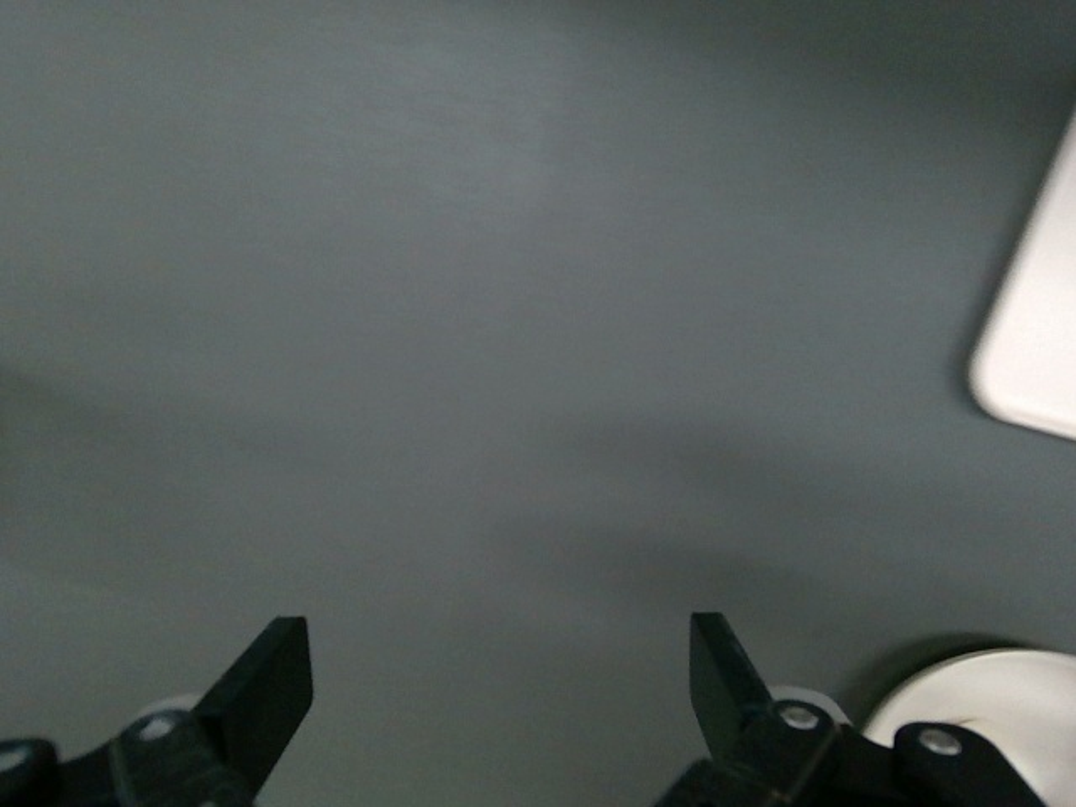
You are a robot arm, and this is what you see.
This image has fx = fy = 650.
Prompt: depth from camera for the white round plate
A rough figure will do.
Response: 45 centimeters

